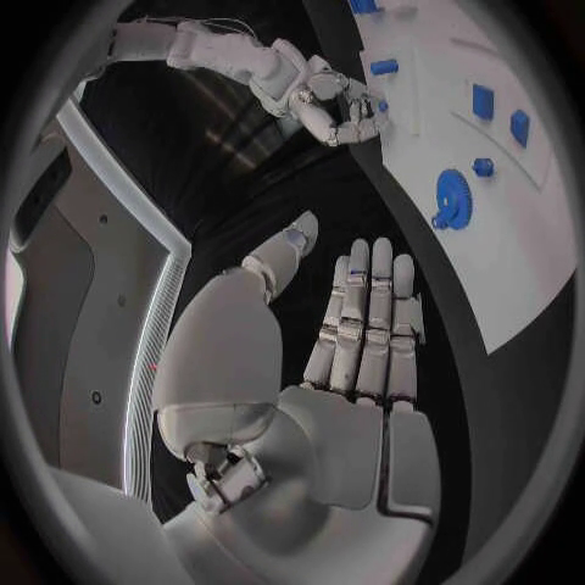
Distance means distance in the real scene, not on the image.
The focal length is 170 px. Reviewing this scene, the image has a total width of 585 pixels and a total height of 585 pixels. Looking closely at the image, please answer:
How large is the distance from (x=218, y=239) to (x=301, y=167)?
0.837m

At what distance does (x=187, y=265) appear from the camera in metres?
1.494

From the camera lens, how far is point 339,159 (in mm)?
978

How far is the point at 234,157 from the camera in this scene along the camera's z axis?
40.62 inches

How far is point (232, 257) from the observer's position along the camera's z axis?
112.0cm

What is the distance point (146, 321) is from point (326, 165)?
1741 mm

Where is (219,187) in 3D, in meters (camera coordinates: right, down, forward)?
(-0.615, -0.712, 1.201)

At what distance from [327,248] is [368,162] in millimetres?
382

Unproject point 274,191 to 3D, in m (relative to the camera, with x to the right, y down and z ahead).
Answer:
(-0.142, -0.619, 1.173)

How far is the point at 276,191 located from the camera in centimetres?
116.4

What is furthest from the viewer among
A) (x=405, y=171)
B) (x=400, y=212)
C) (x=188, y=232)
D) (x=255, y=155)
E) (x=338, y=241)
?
(x=188, y=232)

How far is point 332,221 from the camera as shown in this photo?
2.663 feet

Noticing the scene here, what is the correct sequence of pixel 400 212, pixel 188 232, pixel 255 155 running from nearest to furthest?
pixel 400 212
pixel 255 155
pixel 188 232

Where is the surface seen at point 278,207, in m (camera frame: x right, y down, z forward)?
(-0.102, -0.466, 1.071)

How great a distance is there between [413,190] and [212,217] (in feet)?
5.315

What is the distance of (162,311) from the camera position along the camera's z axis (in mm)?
1213

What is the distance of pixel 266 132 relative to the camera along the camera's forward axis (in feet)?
2.992

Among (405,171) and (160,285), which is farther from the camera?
(160,285)

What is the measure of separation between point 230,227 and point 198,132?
66.9cm

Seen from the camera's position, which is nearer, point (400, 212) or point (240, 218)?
point (400, 212)

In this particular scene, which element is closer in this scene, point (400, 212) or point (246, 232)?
point (400, 212)

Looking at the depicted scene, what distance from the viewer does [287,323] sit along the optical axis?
0.720 metres

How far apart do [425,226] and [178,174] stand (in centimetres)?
162.0
